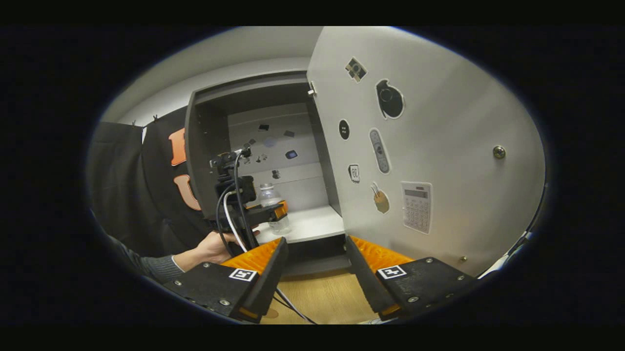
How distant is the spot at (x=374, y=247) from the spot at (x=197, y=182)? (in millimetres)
About 464 mm

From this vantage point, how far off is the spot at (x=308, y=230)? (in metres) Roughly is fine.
About 0.50 m

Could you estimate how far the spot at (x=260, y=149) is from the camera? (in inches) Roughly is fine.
About 27 in

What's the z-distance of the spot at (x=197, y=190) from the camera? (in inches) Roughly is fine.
About 13 in

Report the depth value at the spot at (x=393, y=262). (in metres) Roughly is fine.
About 0.08 m

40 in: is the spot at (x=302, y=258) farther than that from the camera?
No

